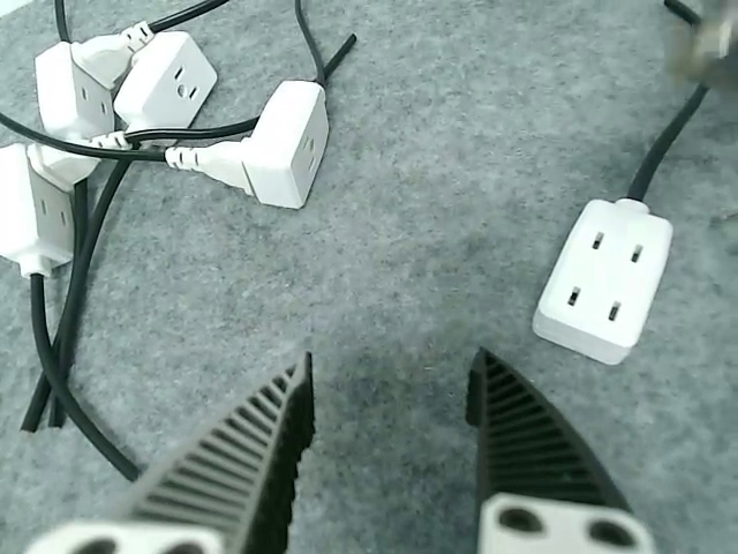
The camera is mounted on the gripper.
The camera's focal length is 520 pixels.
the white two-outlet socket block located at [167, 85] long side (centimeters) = 5
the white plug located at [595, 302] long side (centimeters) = 6
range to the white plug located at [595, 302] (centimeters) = 16
